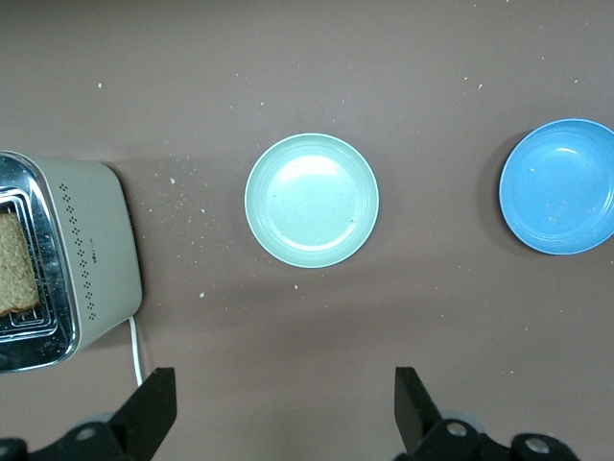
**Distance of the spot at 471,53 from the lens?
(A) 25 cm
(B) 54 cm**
(B)

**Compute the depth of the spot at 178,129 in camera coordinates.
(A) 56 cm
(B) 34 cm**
(A)

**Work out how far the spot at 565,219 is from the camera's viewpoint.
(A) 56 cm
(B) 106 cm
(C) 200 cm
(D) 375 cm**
(A)

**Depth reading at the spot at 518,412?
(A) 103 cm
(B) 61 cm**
(B)

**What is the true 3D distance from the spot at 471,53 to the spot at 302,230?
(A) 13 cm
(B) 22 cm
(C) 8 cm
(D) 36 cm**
(D)

